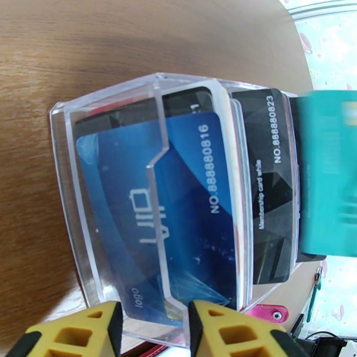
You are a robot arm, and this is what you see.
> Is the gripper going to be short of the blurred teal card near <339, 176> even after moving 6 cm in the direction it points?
no
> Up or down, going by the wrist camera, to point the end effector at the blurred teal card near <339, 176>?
Up.
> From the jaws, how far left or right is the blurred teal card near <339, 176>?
Roughly 8 cm right for the blurred teal card near <339, 176>.
